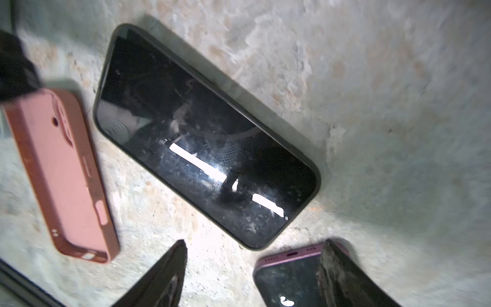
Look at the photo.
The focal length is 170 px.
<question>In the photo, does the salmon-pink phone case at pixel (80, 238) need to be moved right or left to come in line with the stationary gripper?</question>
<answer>Right.</answer>
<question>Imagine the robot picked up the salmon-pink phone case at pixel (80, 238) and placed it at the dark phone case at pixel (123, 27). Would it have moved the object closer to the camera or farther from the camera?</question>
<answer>Closer.</answer>
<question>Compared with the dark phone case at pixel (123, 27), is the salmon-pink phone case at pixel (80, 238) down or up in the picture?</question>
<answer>Down.</answer>
